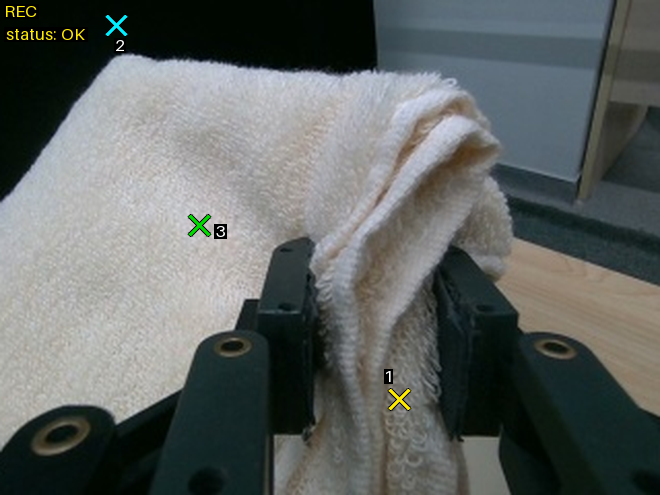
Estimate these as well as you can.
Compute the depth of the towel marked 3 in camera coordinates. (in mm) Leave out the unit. 106
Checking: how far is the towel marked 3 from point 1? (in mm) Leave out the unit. 60
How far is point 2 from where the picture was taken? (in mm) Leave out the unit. 829
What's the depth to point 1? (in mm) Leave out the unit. 82
